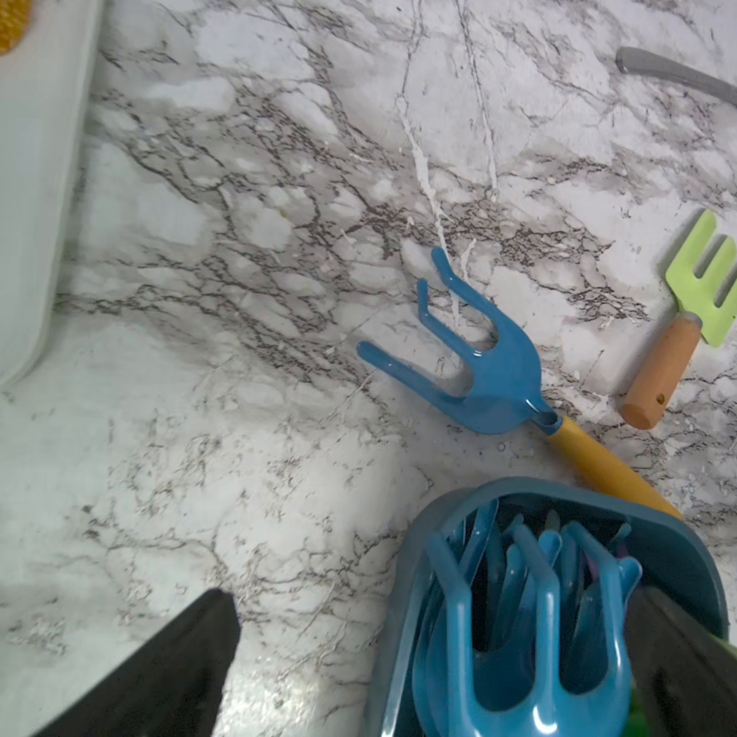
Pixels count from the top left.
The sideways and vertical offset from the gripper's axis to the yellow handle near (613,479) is 109 mm right and 68 mm down.
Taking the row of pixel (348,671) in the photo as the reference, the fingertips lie above it.
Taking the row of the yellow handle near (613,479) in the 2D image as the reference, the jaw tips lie below it.
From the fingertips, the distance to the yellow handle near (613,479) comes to 177 mm.
